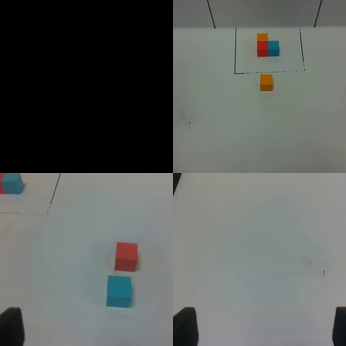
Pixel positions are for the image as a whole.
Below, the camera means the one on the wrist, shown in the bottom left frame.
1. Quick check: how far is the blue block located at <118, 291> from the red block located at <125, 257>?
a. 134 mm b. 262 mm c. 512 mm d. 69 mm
d. 69 mm
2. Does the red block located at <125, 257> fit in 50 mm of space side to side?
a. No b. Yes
b. Yes
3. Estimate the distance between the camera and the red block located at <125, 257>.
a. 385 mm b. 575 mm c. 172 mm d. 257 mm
a. 385 mm
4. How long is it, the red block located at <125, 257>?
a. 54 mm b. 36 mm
a. 54 mm
